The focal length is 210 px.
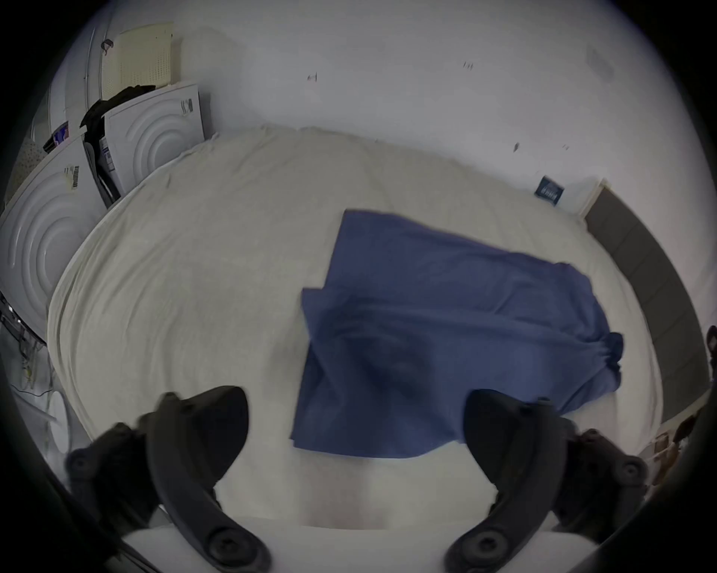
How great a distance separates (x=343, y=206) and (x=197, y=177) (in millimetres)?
414

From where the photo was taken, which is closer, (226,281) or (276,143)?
(226,281)

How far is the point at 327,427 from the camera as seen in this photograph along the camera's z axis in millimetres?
160

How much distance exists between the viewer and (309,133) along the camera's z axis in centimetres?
68.1

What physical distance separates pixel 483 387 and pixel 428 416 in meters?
0.078

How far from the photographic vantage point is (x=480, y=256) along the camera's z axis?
0.326 m

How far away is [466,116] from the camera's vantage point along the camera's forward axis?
64.7cm

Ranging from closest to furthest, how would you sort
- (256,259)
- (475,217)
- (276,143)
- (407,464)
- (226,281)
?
(407,464)
(226,281)
(256,259)
(475,217)
(276,143)

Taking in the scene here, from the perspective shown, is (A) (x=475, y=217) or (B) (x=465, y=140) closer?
(A) (x=475, y=217)

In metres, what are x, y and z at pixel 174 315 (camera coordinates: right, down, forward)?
(-0.227, 0.034, 0.196)

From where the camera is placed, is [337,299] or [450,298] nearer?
[337,299]

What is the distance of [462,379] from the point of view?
0.657ft

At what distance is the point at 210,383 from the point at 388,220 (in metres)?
0.338

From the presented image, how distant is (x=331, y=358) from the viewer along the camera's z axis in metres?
0.199

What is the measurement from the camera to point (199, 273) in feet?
0.773

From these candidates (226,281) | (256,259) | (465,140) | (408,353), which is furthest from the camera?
(465,140)

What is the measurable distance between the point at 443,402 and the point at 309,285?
0.198 m

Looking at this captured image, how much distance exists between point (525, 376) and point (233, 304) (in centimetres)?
37.7

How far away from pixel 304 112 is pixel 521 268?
3.488 feet

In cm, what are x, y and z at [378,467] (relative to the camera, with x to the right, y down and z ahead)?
(1.7, 15.9, 14.3)

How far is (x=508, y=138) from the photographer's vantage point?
658 mm

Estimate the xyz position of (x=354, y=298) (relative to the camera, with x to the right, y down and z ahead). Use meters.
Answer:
(-0.005, 0.012, 0.244)

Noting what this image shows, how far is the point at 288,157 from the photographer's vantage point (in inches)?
19.11
